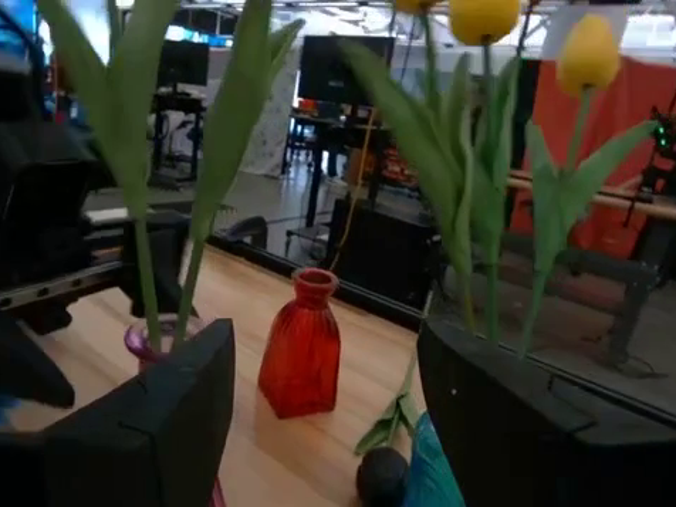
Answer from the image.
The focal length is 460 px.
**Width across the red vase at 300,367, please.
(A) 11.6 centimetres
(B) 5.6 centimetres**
(B) 5.6 centimetres

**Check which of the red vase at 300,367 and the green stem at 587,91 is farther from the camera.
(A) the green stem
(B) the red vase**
(B) the red vase

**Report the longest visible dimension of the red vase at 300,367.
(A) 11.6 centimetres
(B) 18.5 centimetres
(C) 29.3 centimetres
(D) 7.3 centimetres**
(A) 11.6 centimetres

